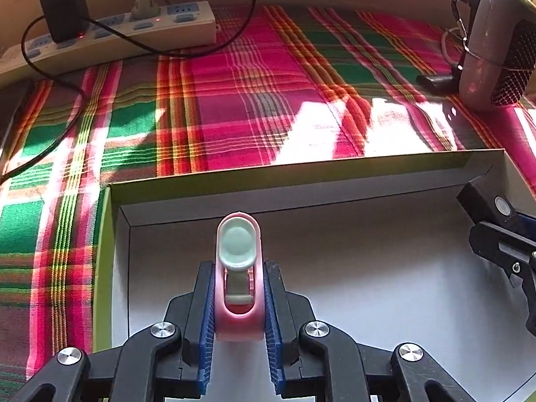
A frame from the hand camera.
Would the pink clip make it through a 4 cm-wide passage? yes
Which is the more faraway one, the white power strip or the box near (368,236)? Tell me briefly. It's the white power strip.
